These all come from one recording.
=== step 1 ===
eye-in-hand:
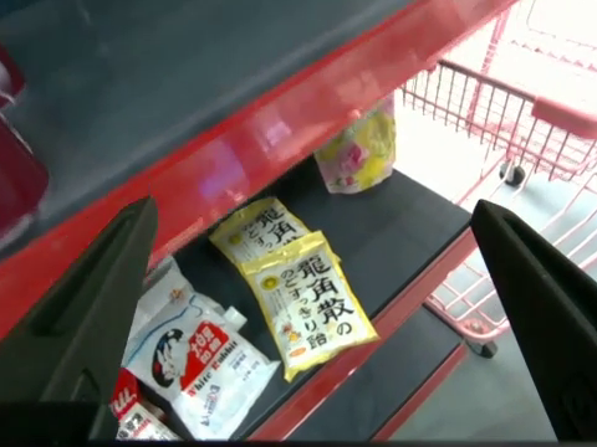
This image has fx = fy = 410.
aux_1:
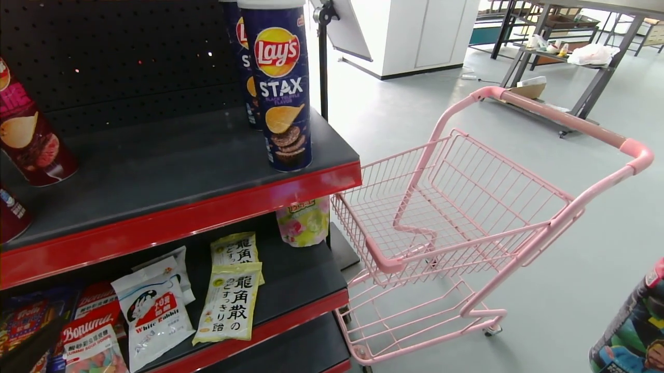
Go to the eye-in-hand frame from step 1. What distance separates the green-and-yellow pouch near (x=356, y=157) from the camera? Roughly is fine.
about 67 cm
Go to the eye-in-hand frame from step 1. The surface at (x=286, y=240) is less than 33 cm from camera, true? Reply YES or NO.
NO
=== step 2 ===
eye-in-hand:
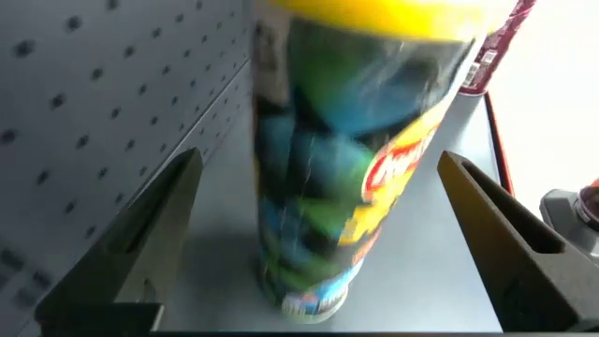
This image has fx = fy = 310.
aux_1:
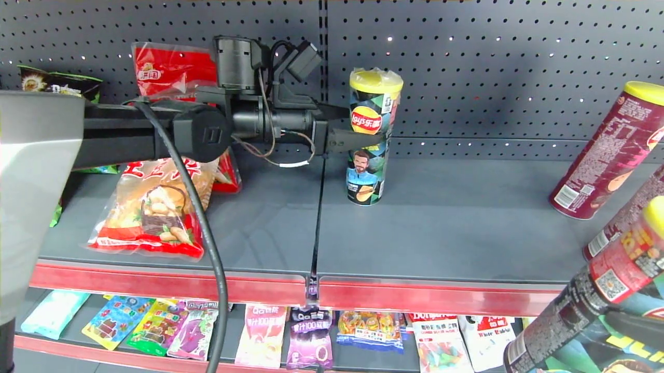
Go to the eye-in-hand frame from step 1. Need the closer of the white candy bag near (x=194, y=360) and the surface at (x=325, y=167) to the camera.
the white candy bag near (x=194, y=360)
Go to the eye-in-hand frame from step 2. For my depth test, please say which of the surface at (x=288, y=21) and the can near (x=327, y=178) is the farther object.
the can near (x=327, y=178)
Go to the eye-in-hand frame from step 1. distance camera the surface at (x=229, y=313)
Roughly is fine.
about 57 cm
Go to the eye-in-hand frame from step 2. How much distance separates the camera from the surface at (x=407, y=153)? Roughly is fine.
about 10 cm
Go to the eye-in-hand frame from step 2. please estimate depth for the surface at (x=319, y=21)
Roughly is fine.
about 7 cm
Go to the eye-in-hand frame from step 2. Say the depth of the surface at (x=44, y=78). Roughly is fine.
about 14 cm
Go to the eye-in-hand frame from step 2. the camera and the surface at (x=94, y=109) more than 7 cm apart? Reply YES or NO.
YES
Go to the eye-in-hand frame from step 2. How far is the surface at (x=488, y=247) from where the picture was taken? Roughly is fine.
about 9 cm
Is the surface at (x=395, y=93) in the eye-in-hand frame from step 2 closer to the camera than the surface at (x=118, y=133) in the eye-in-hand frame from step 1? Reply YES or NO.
YES
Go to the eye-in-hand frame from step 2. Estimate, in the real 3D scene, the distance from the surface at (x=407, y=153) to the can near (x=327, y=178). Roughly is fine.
about 3 cm
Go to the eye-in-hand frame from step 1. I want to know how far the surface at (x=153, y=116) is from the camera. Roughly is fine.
about 21 cm
